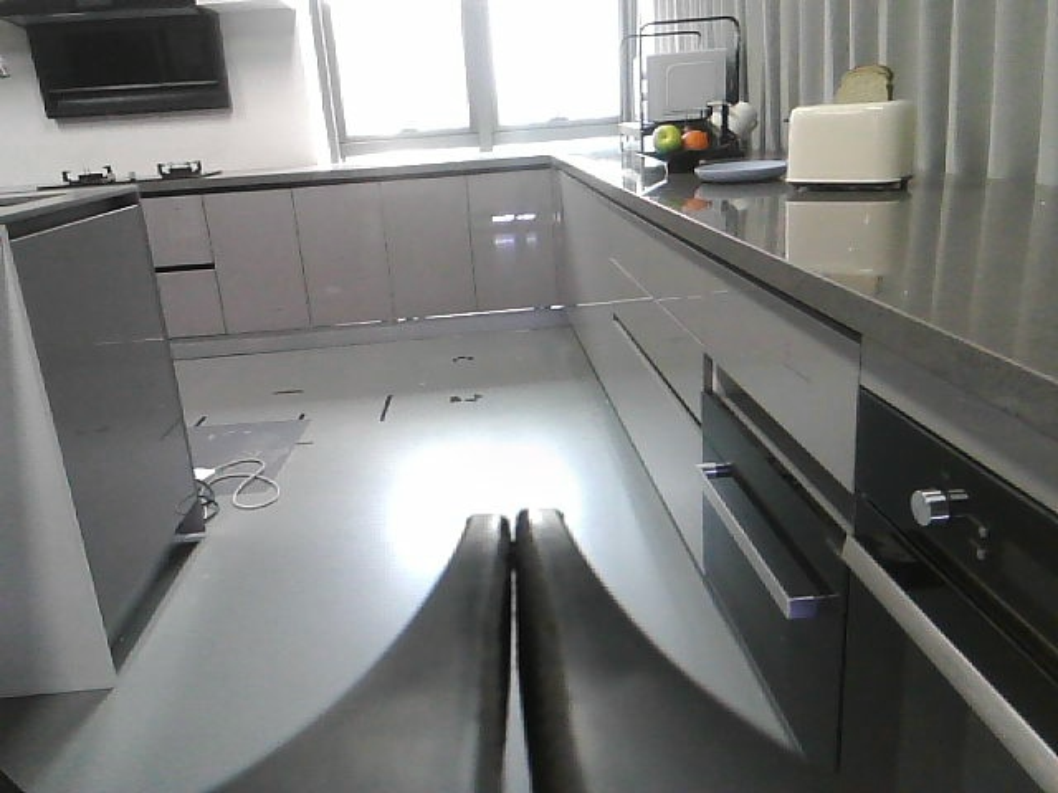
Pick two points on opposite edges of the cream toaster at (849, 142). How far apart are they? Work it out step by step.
Real size: about 14.3 cm
Opposite edges: (849, 104), (849, 184)
Apparent size = 184 - 104 = 80 px
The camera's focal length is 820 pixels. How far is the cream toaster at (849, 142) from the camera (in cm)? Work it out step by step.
Depth = focal length * real size / apparent size = 820 * 14.3 / 80 = 146.6 cm
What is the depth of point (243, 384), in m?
3.44
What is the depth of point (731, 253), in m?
1.18
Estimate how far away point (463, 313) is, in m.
3.94
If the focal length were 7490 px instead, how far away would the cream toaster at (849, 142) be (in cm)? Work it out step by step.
Depth = focal length * real size / apparent size = 7490 * 14.3 / 80 = 1338.8 cm
